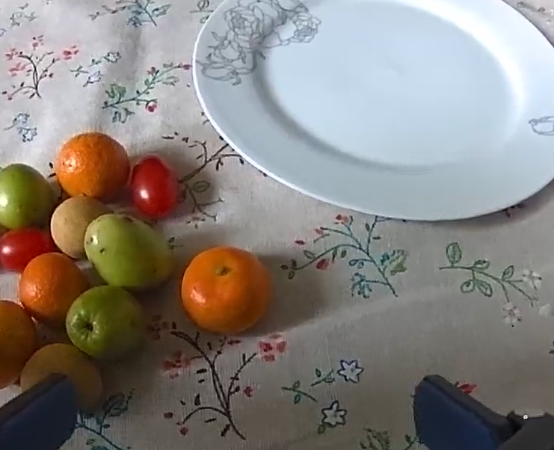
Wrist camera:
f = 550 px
Input: how about the white plate at (389, 84), is it farther than 0.1 meters from the camera
Output: yes
Input: how about the surface at (37, 163), is it farther than 0.19 meters from the camera
Output: yes
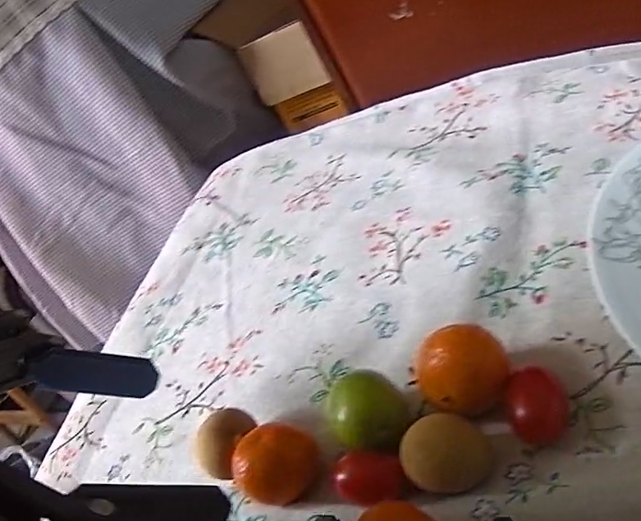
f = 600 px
Input: how about the tablecloth at (334, 230), is it farther than 0.2 meters from the camera
Output: yes
Input: how about the surface at (435, 267), is it farther than 0.38 meters from the camera
Output: no
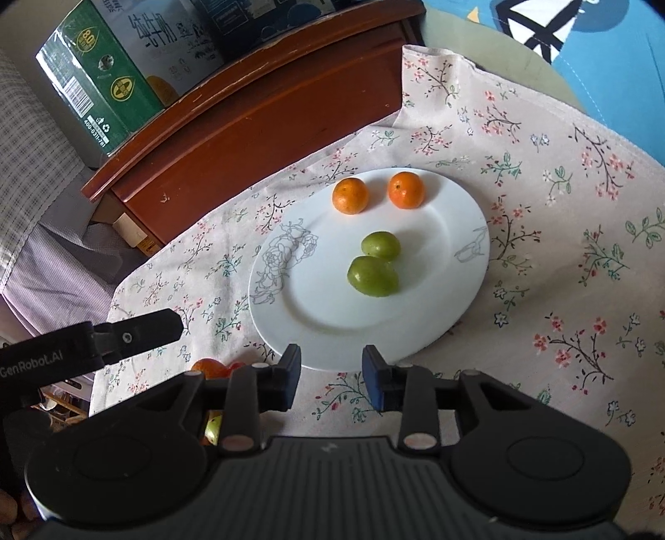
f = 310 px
Input: how about the surface at (344, 419), is it farther than 0.45 meters from the camera
Output: no
Input: how about the larger green fruit at (373, 276), is it farther than 0.09 meters from the camera
Output: yes
